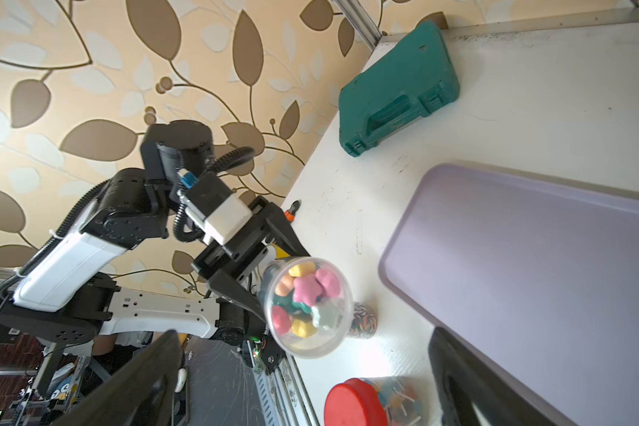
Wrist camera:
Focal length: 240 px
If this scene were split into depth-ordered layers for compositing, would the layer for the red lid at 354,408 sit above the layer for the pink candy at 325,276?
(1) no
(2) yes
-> (1)
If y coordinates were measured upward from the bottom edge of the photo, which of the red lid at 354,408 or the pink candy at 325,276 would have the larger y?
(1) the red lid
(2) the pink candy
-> (2)
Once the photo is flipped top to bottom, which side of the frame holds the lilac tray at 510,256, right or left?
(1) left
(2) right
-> (2)
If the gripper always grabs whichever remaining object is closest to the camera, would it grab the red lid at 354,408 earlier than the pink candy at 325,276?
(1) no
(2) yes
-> (1)
